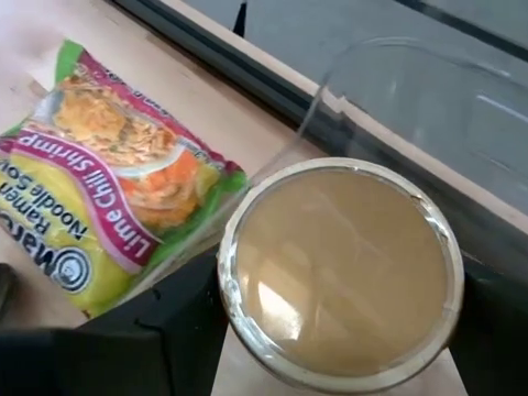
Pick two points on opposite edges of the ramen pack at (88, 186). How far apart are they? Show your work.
Real size ≈ 10.5 cm
Endpoints: (27, 251), (162, 109)
Apparent size = √((162 - 27)² + (251 - 109)²) = 196 px
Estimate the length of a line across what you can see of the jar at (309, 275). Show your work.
Real size ≈ 5.8 cm
Endpoints: (219, 275), (463, 275)
Apparent size = 463 - 219 = 244 px
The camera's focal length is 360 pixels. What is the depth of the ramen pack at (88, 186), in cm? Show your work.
Distance = focal length · real size / apparent size = 360 · 10.5 / 196 = 19.3 cm
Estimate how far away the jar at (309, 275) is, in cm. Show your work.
Distance = focal length · real size / apparent size = 360 · 5.8 / 244 = 8.6 cm
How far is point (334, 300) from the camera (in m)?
0.083
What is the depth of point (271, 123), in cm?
25.6
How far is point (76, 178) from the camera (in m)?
0.187
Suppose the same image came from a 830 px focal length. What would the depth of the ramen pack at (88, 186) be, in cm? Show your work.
Distance = focal length · real size / apparent size = 830 · 10.5 / 196 = 44.5 cm
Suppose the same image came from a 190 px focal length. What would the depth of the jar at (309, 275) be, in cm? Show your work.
Distance = focal length · real size / apparent size = 190 · 5.8 / 244 = 4.5 cm
